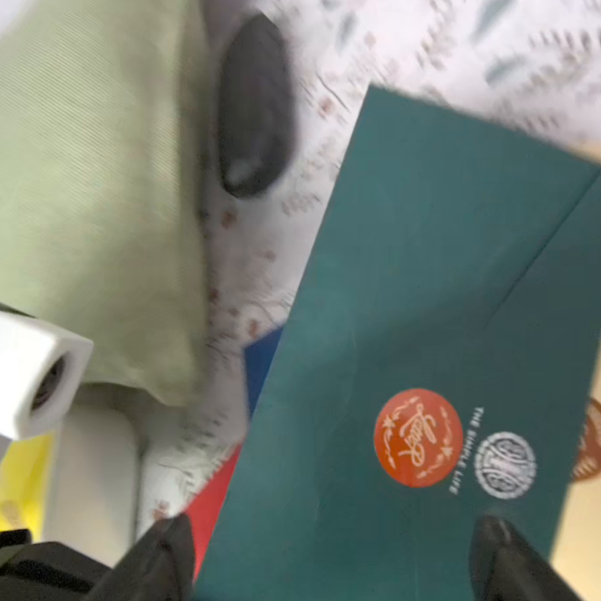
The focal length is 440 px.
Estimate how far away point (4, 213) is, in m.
0.282
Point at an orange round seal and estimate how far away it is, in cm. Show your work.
Location: (417, 428)
Opposite edges: (375, 438), (462, 438)
Apparent span = 462 - 375 = 87 px
Real span ≈ 2.8 cm
Depth = focal length * real span / apparent span = 440 * 2.8 / 87 = 14.2 cm
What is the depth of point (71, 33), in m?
0.307
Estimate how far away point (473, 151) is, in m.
0.155
